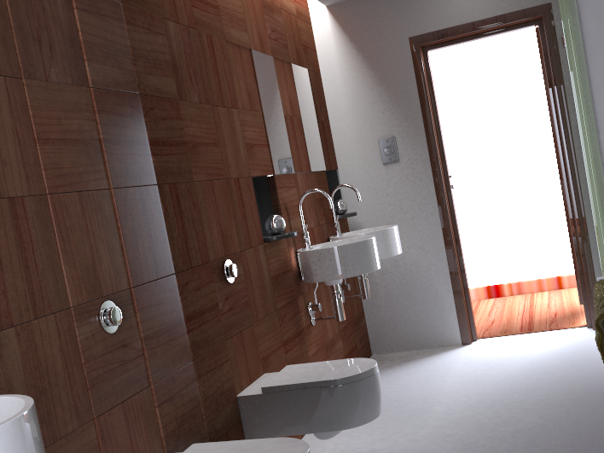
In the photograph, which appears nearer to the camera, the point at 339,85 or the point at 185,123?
the point at 339,85

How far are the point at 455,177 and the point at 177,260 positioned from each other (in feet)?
3.29

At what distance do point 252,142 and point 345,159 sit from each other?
1.05 feet

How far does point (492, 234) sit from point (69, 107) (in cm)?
133

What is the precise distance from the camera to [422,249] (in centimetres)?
239

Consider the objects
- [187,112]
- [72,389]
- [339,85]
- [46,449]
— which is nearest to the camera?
[46,449]

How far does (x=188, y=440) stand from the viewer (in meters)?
2.55

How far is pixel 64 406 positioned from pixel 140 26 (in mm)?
1320

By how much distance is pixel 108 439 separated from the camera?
2.14 metres

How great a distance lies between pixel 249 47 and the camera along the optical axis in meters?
2.50

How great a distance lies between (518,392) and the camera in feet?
7.69

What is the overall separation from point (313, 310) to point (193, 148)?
0.69 meters

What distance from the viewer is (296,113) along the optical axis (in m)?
2.48

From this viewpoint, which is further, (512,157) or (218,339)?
(218,339)

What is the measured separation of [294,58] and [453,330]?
1.01 m

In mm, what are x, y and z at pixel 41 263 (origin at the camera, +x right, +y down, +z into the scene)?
(-690, 97, 2001)

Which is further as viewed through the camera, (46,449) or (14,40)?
(14,40)

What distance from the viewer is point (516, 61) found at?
2257 millimetres

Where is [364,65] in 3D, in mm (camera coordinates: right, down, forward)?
(197, -506, 2394)

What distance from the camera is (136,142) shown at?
256 centimetres

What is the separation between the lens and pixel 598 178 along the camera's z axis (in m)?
2.22

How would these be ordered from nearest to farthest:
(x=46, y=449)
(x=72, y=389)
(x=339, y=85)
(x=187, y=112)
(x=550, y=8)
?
(x=46, y=449), (x=72, y=389), (x=550, y=8), (x=339, y=85), (x=187, y=112)

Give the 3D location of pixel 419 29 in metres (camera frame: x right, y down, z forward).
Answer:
(0.36, -0.60, 2.33)
